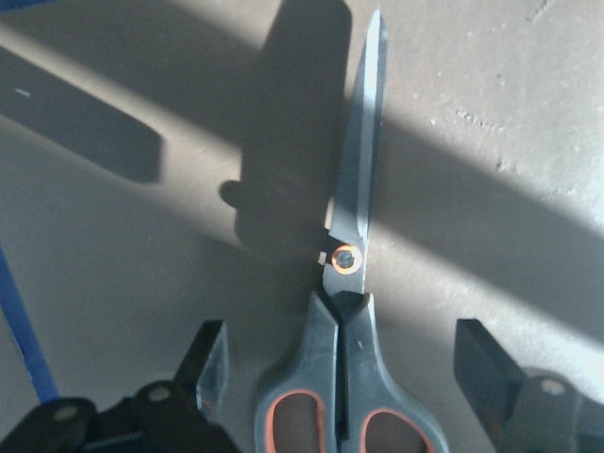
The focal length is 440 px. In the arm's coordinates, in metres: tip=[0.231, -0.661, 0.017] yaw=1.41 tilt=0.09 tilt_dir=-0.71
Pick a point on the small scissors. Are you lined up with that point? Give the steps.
Small scissors: at (349, 311)
Where the gripper would land: (341, 331)
Offset right in the picture ≈ 0.003 m
Offset up in the picture ≈ 0.006 m
Picture right, in the arm's axes = (cos(yaw), sin(yaw)) = (cos(1.41), sin(1.41)) = (0.160, 0.987)
Picture up, in the arm's axes = (-sin(yaw), cos(yaw)) = (-0.987, 0.160)
Move = offset right × picture right + offset up × picture up = 0.003 × (0.160, 0.987) + 0.006 × (-0.987, 0.160) = (-0.005, 0.004) m
Goal = tip + move = (0.231, -0.661) + (-0.005, 0.004) = (0.226, -0.657) m
Length of the move = √((-0.005)² + 0.004²) = 0.006 m
Lined up (within 0.02 m)? 0.006 < 0.02, so yes
